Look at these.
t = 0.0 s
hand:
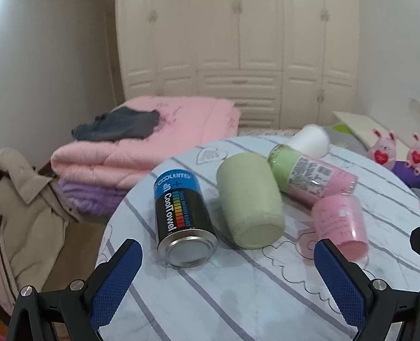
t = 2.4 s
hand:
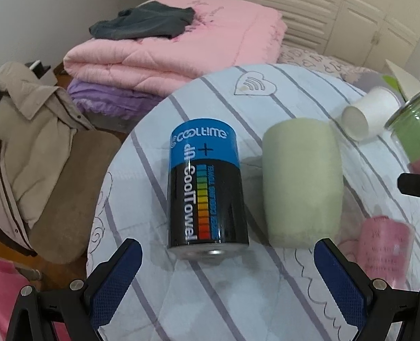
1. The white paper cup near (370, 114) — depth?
0.205 m
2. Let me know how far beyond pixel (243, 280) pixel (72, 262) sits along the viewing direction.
0.260 m
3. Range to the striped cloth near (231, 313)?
0.148 m
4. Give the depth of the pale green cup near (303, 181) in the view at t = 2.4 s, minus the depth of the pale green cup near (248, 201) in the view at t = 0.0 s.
-0.070 m
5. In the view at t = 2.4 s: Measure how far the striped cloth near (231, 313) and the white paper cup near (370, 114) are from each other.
0.281 m
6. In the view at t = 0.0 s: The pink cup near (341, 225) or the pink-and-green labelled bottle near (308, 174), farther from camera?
The pink-and-green labelled bottle
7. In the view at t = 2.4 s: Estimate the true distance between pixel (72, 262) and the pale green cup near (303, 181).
0.567 m
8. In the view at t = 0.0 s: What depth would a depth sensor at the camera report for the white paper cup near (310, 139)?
0.343 m
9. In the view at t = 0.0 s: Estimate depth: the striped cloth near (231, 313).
0.162 m
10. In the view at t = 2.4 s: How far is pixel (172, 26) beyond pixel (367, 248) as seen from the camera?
0.533 m
